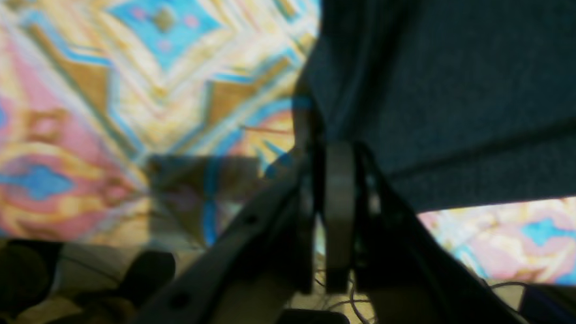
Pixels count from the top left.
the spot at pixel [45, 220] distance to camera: 0.150 metres
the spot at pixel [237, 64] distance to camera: 0.138 metres
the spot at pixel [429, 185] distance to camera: 0.139 metres
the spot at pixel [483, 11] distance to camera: 0.130 metres
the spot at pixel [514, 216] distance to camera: 0.136 metres
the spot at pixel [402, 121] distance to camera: 0.138 metres
